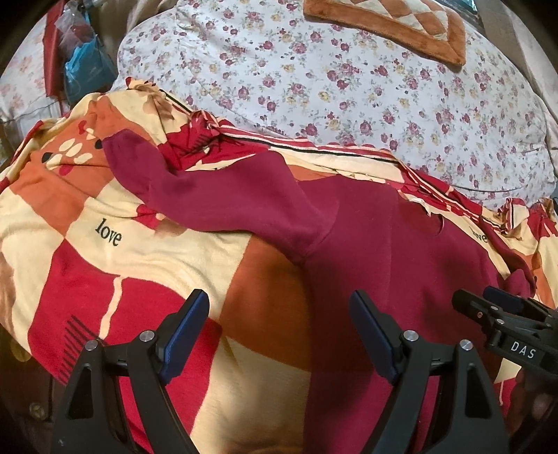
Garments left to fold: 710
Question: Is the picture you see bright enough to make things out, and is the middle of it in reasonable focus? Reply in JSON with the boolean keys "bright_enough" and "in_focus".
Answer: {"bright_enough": true, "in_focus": true}

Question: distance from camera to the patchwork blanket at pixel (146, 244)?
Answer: Estimated at 216 mm.

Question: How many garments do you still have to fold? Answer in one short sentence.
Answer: I still have 710 garments to fold.

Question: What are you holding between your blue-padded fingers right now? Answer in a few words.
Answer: Nothing, they are empty.

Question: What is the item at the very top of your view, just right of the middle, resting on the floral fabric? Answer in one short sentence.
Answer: It is a brown and tan checked cushion or pad.

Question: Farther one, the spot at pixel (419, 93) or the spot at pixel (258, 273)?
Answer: That's the spot at pixel (419, 93).

